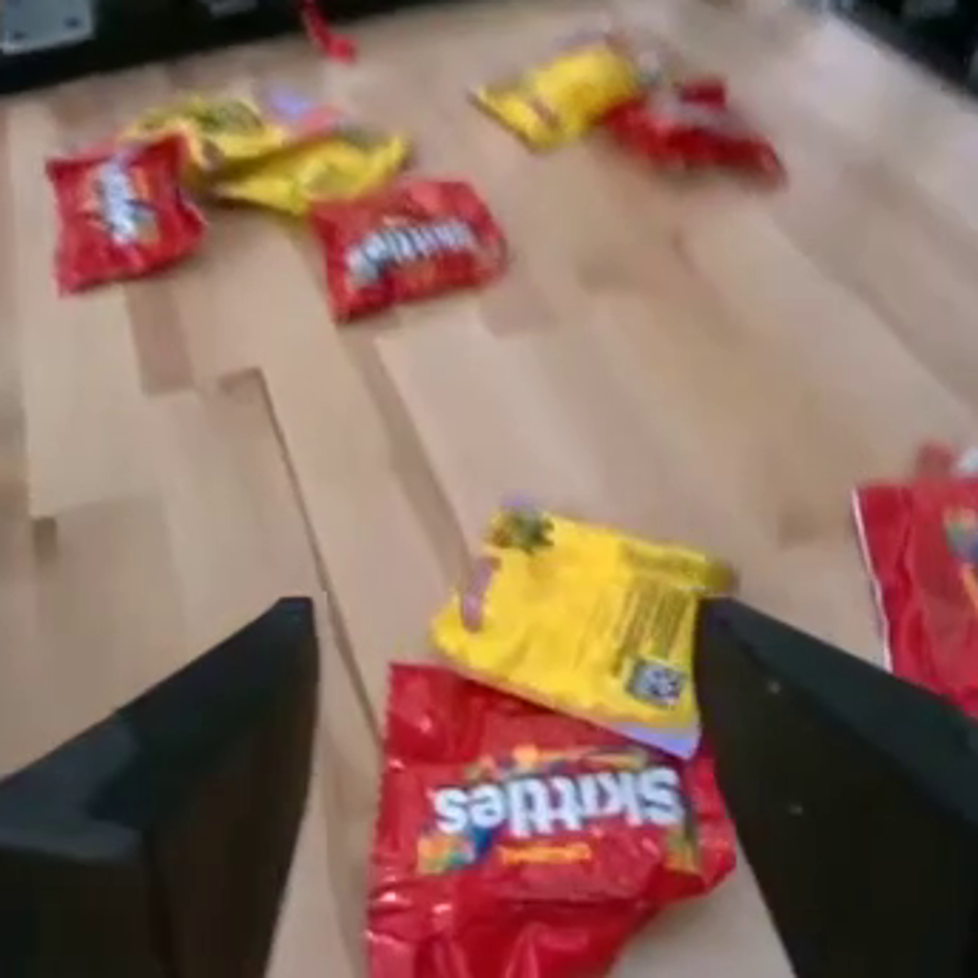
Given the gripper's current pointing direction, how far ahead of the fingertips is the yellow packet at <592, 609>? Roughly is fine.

5 inches in the pointing direction.

